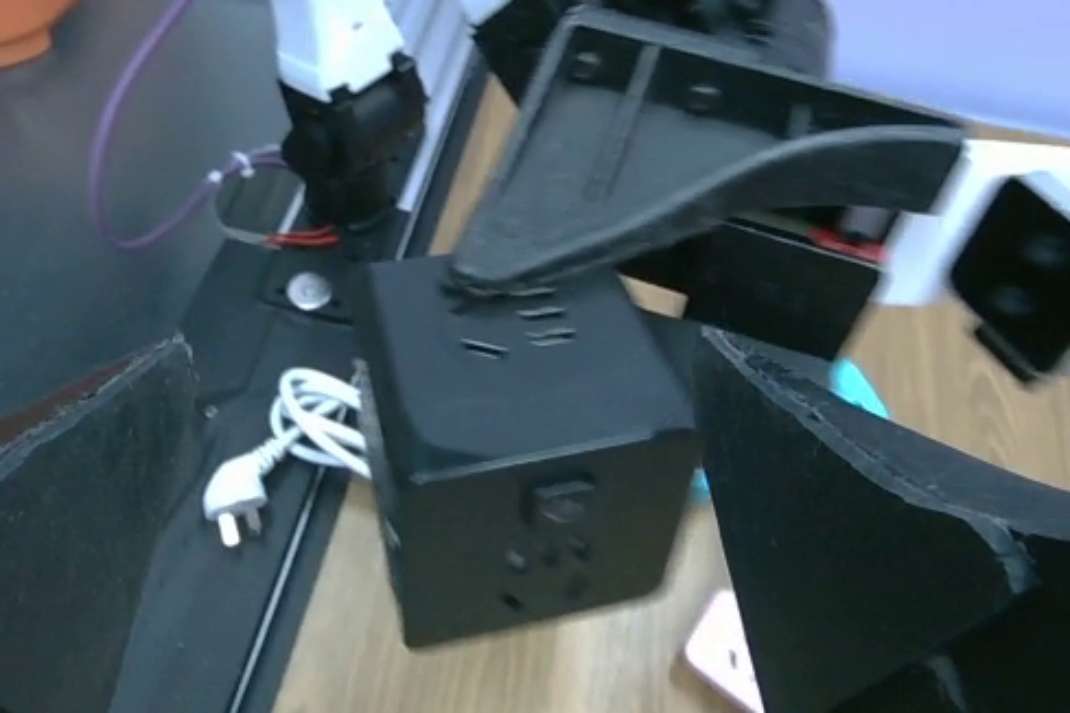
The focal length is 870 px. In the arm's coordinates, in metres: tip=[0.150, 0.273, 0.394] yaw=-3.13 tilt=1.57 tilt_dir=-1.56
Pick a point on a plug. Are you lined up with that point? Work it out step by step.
Plug: pixel (235, 497)
Going straight down, the gripper lands at: (437, 400)
Gap right in the picture ≈ -0.106 m
Gap up in the picture ≈ 0.122 m (measured parallel to the ground, though from here the point appears below the landing spot)
Picture right, in the arm's axes = (cos(yaw), sin(yaw)) = (cos(-3.13), sin(-3.13)) = (-1.000, -0.012)
Picture up, in the arm's axes = (-sin(yaw), cos(yaw)) = (0.012, -1.000)
Move = gap right * picture right + gap up * picture up = -0.106 * (-1.000, -0.012) + 0.122 * (0.012, -1.000) = (0.107, -0.121) m
Target = tip + move = (0.150, 0.273) + (0.107, -0.121) = (0.257, 0.152) m
Distance to move = sqrt(0.107^2 + (-0.121)^2) = 0.162 m
Lined up (within 0.02 m)? 0.162 >= 0.02, so no
